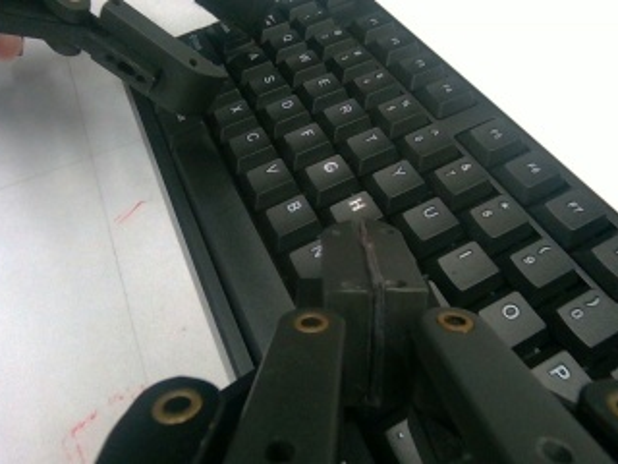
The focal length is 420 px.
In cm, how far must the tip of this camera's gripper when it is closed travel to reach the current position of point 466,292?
3.5

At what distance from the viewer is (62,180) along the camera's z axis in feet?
0.60

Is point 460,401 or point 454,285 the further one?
point 454,285

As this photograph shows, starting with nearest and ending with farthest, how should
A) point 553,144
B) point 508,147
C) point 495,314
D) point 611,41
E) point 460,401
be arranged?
1. point 460,401
2. point 495,314
3. point 508,147
4. point 553,144
5. point 611,41

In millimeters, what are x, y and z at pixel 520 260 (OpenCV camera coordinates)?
(62, 8, 120)

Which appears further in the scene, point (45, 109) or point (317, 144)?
point (45, 109)

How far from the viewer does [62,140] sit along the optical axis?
196mm

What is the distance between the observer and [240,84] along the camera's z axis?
0.600ft

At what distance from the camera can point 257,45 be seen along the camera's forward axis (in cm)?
19.6

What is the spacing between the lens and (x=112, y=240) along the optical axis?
163mm

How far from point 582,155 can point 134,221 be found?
0.598ft

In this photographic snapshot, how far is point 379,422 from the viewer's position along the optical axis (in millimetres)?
95

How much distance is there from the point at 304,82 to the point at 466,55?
0.291ft

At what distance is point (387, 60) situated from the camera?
0.590ft

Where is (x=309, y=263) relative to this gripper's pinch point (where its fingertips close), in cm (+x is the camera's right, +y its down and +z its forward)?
(-1.1, 0.3, 1.6)

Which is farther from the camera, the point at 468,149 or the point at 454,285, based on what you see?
the point at 468,149

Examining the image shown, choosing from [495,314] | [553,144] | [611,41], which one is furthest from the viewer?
[611,41]

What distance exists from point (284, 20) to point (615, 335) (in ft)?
0.60

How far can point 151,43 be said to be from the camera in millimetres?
129

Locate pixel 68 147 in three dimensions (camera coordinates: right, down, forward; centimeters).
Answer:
(-10.9, -3.8, 19.2)

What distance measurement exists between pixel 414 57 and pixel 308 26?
0.177 ft

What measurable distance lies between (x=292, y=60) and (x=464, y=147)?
0.08 metres

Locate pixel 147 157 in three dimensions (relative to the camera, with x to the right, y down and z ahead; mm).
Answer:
(-71, -33, 186)

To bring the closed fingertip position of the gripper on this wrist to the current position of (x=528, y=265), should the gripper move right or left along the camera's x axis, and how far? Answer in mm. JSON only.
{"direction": "right", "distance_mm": 52}

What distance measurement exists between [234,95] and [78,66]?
4.31 inches

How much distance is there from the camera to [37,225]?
170 mm

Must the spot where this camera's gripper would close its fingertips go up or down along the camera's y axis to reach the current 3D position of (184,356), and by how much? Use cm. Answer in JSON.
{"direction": "down", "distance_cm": 3.4}
